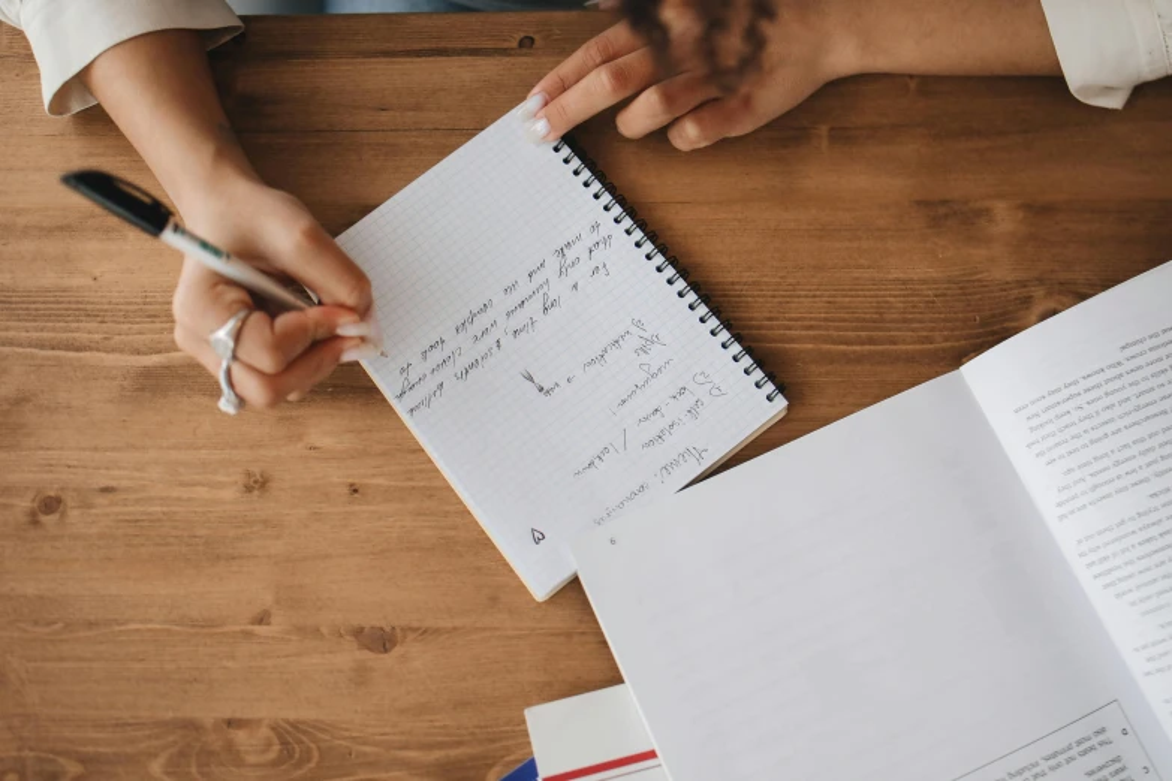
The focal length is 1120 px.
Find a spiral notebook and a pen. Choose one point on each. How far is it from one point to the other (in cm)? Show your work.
Spiral notebook: pixel (550, 346), depth ≈ 60.3 cm
Pen: pixel (175, 234), depth ≈ 48.8 cm
Gap in the image plane ≈ 16.5 cm
Depth gap = 60.3 − 48.8 = 11.5 cm
Total distance = √(gap in the image plane² + depth gap²) = √(16.5² + 11.5²) = 20.1 cm
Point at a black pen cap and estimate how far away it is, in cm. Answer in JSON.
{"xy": [120, 199], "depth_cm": 46.8}
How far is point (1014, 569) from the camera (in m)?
0.56
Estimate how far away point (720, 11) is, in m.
0.65
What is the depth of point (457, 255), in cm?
61.9
